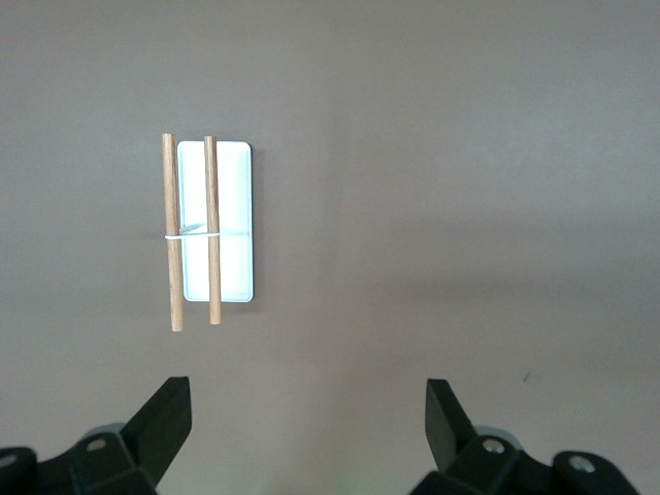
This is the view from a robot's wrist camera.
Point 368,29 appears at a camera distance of fifty-six centimetres.
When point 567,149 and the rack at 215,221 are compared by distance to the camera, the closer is the rack at 215,221.
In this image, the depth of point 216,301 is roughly fifty-three centimetres.
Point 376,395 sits sixty-six centimetres from the camera.
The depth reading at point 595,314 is sixty-four centimetres.
